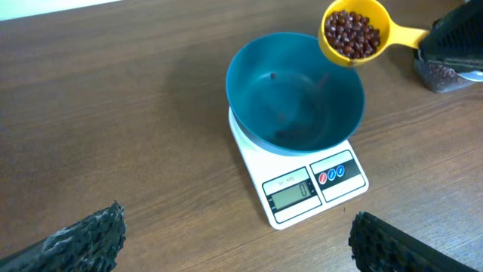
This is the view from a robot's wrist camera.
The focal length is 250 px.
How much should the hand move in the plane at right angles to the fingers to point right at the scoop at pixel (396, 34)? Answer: right by 14.5 cm / up by 5.8 cm
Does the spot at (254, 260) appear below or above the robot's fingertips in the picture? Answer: below
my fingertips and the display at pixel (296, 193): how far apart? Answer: 24.7 cm
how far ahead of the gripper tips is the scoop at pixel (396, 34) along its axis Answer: 17.5 cm
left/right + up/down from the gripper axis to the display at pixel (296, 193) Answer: right by 7.3 cm / down by 14.0 cm
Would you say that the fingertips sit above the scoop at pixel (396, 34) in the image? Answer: no
